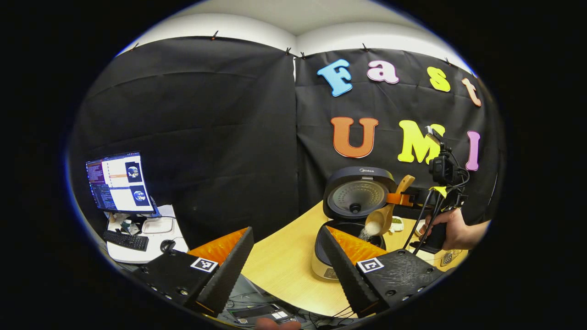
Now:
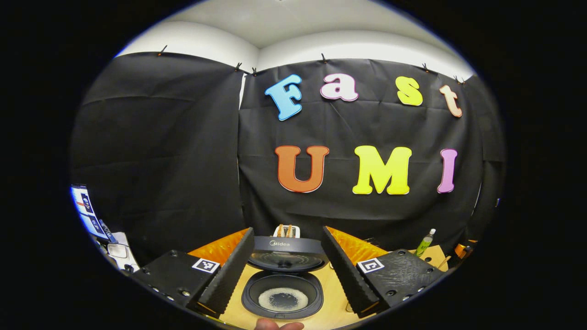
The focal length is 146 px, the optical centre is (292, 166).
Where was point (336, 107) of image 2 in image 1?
[382, 87]
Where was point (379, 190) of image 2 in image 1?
[419, 160]
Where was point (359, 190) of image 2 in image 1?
[403, 158]
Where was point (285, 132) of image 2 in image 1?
[339, 106]
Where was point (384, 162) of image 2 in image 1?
[423, 135]
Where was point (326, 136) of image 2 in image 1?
[375, 110]
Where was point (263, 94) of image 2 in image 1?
[315, 74]
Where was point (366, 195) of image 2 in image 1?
[409, 163]
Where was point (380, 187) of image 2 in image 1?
[420, 157]
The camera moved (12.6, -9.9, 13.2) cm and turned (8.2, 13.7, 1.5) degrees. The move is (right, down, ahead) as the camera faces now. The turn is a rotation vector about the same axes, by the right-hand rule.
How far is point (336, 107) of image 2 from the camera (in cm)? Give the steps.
Match in image 1: (382, 87)
Lens distortion: too large to triangulate
Depth by eye ≈ 72.3 cm
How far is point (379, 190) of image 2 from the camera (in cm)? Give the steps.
Match in image 1: (419, 160)
Lens distortion: too large to triangulate
Depth by eye ≈ 64.9 cm
